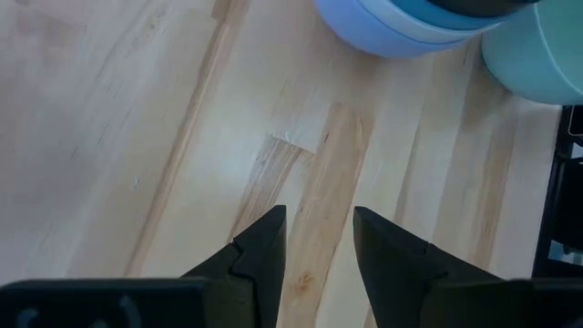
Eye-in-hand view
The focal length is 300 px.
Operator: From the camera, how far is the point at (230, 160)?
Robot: Approximately 21.2 cm.
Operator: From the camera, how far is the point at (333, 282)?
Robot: Approximately 23.4 cm.
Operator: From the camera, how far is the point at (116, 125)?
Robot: Approximately 18.8 cm.
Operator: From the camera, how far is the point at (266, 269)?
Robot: Approximately 6.7 cm.
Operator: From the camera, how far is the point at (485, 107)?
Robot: Approximately 30.0 cm.
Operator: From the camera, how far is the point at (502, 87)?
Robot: Approximately 31.0 cm.
